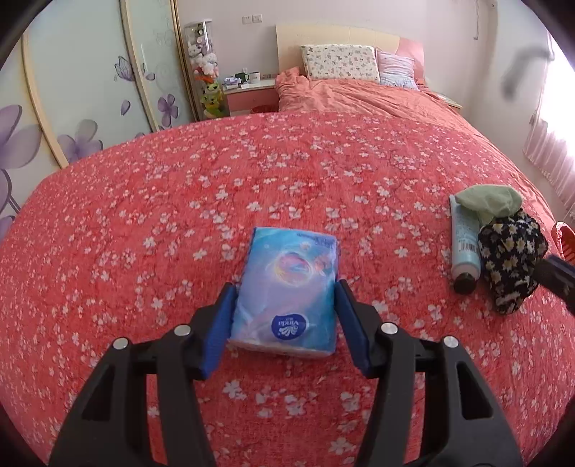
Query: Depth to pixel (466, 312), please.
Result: 109 mm.
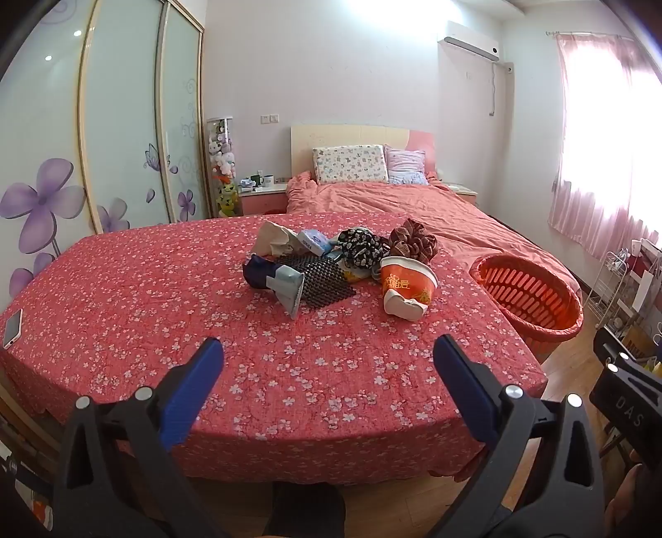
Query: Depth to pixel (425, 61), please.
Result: 1880 mm.
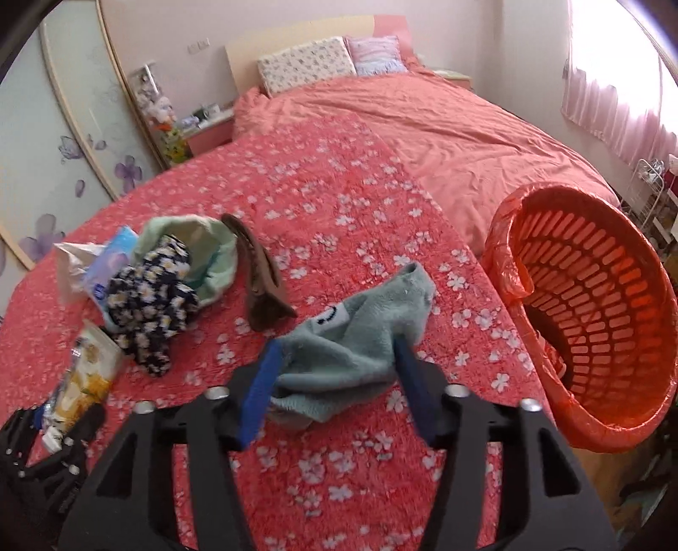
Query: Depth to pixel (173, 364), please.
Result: 139 mm.
